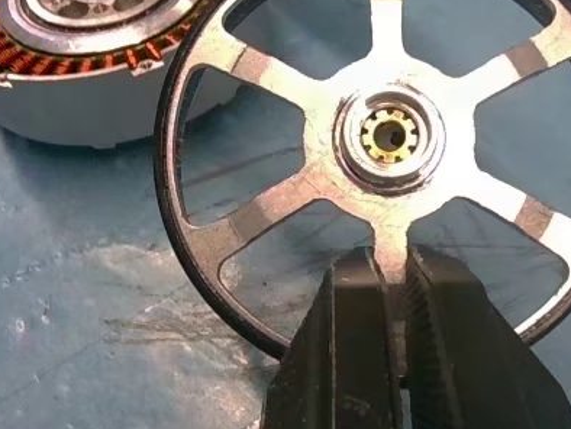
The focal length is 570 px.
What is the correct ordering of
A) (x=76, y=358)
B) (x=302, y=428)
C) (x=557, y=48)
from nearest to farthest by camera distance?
(x=302, y=428) < (x=557, y=48) < (x=76, y=358)

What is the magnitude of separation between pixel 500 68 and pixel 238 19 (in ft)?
0.163

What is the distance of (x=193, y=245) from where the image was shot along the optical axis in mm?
100

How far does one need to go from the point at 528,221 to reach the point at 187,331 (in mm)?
86

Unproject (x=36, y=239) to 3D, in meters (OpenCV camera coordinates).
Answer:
(-0.069, 0.007, 0.163)

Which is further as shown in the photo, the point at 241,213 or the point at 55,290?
the point at 55,290

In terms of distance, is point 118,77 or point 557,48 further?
point 118,77

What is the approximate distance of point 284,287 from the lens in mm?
147

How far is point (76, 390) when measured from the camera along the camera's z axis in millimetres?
139

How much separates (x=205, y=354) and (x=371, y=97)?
7.5 centimetres

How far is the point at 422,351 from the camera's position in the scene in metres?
0.076

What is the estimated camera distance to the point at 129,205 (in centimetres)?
16.6

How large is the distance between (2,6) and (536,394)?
17.7cm

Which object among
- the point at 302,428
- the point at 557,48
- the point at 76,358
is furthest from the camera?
the point at 76,358

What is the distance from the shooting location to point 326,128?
0.102 m

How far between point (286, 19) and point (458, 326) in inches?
6.23

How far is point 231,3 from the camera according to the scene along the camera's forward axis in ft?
0.343

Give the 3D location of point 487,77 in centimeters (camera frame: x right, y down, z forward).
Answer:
(3.7, -2.5, 10.1)

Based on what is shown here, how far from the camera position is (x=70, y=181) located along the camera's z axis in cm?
17.3

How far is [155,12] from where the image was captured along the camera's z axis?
16.5 cm

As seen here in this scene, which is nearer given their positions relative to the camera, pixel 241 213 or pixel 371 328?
pixel 371 328

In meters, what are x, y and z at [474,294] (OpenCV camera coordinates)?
(0.027, 0.011, 0.079)

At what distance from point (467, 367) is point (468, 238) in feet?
0.277
